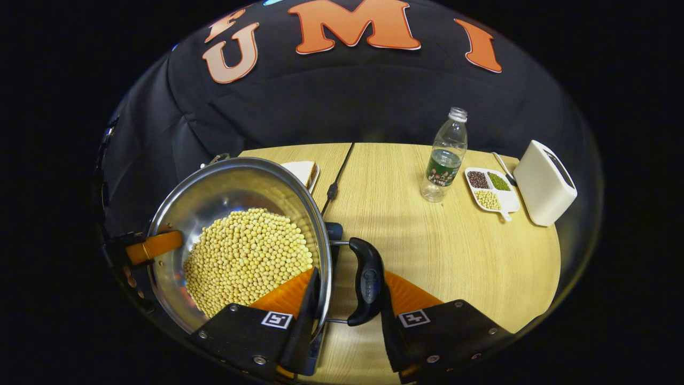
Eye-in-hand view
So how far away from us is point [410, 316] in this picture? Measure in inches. 2.5 inches
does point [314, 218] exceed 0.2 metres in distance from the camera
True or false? false
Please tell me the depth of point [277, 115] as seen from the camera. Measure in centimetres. 49.6 centimetres
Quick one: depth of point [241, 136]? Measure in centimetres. 55.8 centimetres
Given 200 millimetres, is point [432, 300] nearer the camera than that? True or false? true
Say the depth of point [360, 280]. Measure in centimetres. 11.6 centimetres
